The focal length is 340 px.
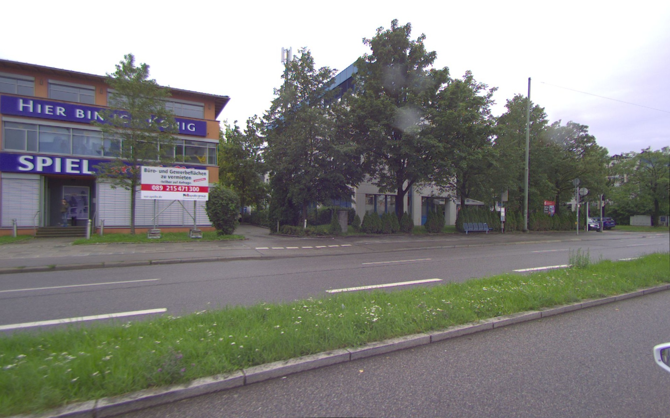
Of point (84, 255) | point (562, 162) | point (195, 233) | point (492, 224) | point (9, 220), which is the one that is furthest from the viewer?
point (562, 162)

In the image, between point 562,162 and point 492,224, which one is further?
point 562,162

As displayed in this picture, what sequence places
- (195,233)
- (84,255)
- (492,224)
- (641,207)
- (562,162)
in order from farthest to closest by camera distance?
1. (641,207)
2. (562,162)
3. (492,224)
4. (195,233)
5. (84,255)

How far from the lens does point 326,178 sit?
71.6 feet

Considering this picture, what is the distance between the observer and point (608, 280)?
258 inches

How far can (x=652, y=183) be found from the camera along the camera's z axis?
45640 millimetres

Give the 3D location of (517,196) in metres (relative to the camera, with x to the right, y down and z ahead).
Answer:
(16.11, -1.32, 30.71)

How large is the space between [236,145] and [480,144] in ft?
78.8

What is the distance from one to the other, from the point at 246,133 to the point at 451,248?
2850cm

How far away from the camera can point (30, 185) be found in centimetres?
2005

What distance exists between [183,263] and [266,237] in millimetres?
7029

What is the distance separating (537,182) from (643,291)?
85.7ft

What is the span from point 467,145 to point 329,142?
10.7m

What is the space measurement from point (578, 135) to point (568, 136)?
2.45ft

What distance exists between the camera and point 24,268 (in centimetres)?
964

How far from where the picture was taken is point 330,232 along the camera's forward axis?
20.4 meters

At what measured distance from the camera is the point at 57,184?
22349 mm

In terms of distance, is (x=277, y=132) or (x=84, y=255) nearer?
(x=84, y=255)

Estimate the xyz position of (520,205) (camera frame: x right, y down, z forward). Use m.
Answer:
(18.43, -0.61, 34.69)

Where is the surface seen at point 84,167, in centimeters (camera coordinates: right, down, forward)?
(-1558, -260, 2112)

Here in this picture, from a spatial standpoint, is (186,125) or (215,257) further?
(186,125)

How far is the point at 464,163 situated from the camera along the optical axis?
2331 cm

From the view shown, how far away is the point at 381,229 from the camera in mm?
22207
